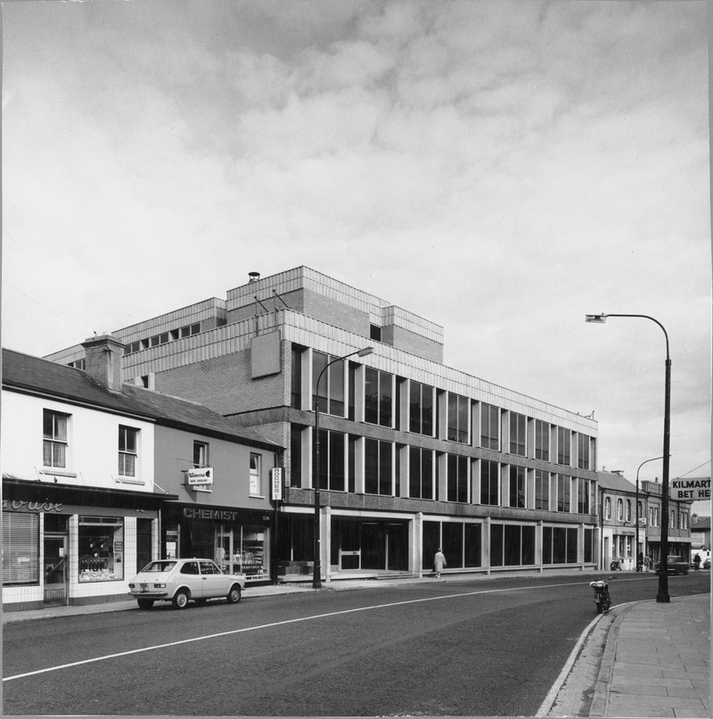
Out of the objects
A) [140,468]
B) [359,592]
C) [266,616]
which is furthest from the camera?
[359,592]

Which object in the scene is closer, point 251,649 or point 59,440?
point 251,649

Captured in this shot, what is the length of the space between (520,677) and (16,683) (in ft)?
21.4

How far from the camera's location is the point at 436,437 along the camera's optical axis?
4403cm

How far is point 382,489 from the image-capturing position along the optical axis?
129 ft

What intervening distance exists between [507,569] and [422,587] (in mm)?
19679

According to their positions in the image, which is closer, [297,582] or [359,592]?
[359,592]

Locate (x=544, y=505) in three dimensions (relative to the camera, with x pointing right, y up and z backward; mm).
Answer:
(12930, -10043, -52875)

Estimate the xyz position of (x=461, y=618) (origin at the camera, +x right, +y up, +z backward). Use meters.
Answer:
(2.39, -5.91, -17.52)

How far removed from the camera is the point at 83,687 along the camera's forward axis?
9.26 meters

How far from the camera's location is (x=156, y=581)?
64.8ft

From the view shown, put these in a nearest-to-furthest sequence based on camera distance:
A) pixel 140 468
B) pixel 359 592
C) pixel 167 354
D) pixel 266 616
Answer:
pixel 266 616 < pixel 140 468 < pixel 359 592 < pixel 167 354

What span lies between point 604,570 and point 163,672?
55.0 m

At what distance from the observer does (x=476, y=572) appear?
45656 mm

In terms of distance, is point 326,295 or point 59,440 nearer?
point 59,440

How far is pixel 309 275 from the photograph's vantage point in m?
39.7

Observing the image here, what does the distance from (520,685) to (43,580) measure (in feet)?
43.5

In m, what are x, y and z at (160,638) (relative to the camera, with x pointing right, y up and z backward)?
(-3.45, -4.91, -13.53)

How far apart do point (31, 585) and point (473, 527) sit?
32236 mm

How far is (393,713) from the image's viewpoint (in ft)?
27.5

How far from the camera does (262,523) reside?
103 feet

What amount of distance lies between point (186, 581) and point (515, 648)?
1031cm

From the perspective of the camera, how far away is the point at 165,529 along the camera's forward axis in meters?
24.0
